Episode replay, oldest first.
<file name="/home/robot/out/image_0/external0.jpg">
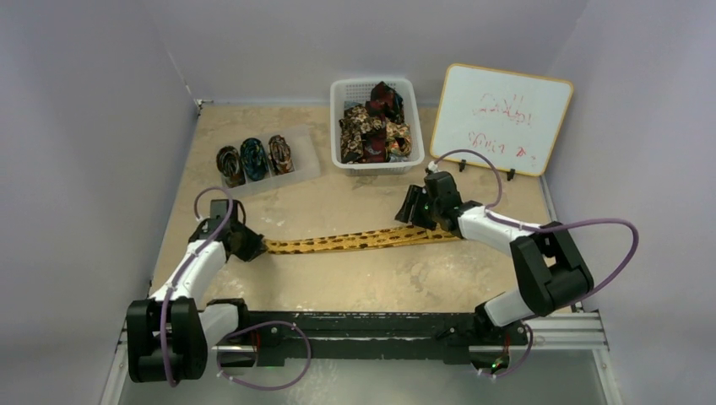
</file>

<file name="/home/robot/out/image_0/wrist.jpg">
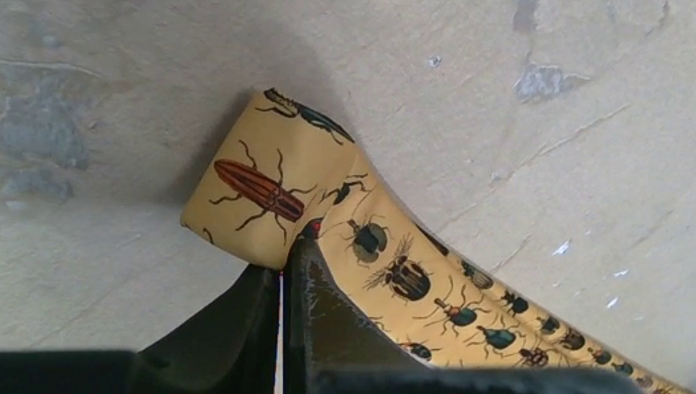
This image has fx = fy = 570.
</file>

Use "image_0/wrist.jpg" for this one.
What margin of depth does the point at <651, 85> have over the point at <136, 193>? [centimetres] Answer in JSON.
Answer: {"estimate_cm": 5.8}
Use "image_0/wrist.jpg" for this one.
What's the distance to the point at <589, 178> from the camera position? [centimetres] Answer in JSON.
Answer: {"estimate_cm": 21.1}
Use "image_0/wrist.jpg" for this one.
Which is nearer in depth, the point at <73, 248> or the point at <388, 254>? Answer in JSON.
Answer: {"estimate": "point at <73, 248>"}
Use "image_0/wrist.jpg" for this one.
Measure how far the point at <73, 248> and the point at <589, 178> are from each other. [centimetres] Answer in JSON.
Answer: {"estimate_cm": 17.2}
